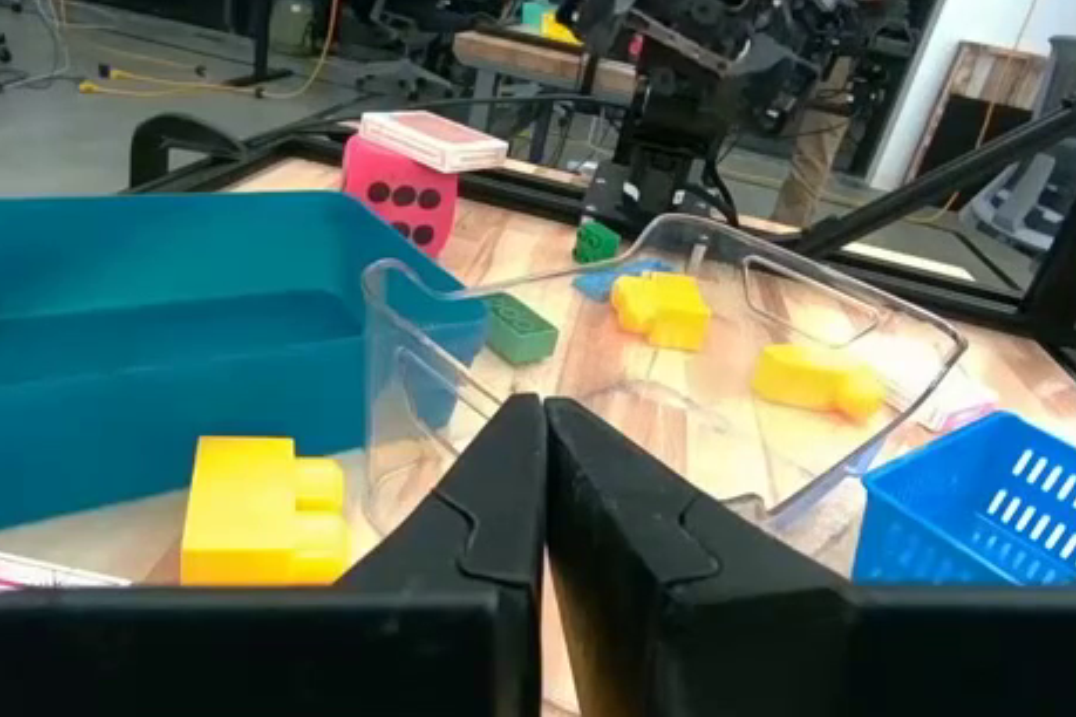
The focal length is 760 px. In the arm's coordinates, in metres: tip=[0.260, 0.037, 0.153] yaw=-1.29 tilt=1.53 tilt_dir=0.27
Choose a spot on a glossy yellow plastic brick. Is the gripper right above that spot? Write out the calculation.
Glossy yellow plastic brick: at (263, 530)
Spot straight below the gripper: below the image
Offset right in the image: about -0.064 m
Offset up in the image: about 0.124 m
Image right, in the arm's axes = (cos(yaw), sin(yaw)) = (cos(-1.29), sin(-1.29)) = (0.277, -0.961)
Image up, in the arm's axes = (-sin(yaw), cos(yaw)) = (0.961, 0.277)
Move = offset right * image right + offset up * image up = -0.064 * (0.277, -0.961) + 0.124 * (0.961, 0.277) = (0.101, 0.096) m
New position = tip + move = (0.260, 0.037) + (0.101, 0.096) = (0.361, 0.133) m
Distance to move = sqrt(0.101^2 + 0.096^2) = 0.139 m
Lined up (within 0.02 m)? 0.139 >= 0.02, so no
